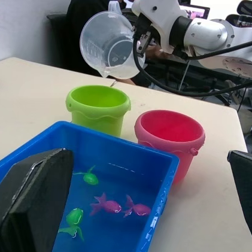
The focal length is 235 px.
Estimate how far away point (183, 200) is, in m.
0.34
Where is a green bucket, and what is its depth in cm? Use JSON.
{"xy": [99, 107], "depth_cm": 35.6}
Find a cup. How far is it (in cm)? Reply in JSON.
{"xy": [108, 47], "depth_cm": 37.3}
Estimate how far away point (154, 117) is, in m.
0.36
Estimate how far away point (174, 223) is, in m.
0.29
